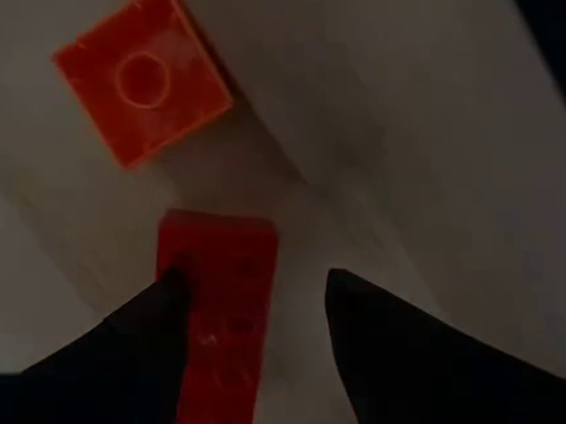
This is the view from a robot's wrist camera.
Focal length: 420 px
The width across the red studded plastic brick at pixel (136, 65) works out to 30 millimetres.
